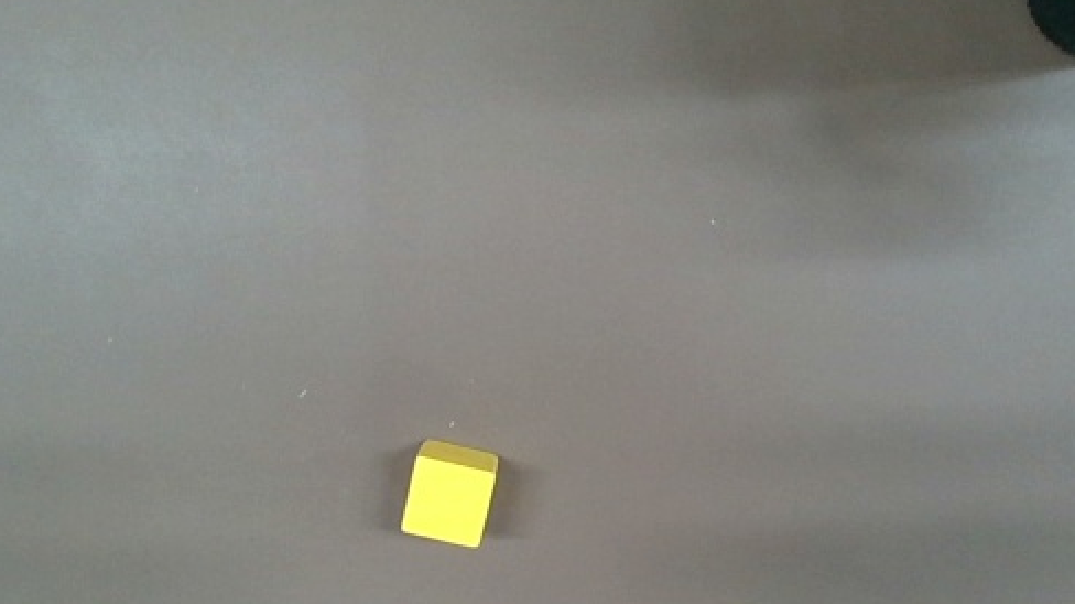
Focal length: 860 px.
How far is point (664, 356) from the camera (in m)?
0.546
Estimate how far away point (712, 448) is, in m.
0.555
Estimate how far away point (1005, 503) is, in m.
0.556
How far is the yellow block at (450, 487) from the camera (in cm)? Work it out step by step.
Actual span ≈ 5.8 cm
Edges: (439, 541), (460, 448)
Span in the image = √((460 − 439)² + (541 − 448)²) = 95 px
Distance from the camera = focal length × actual span / span in the image = 860 × 5.8 / 95 = 52.5 cm
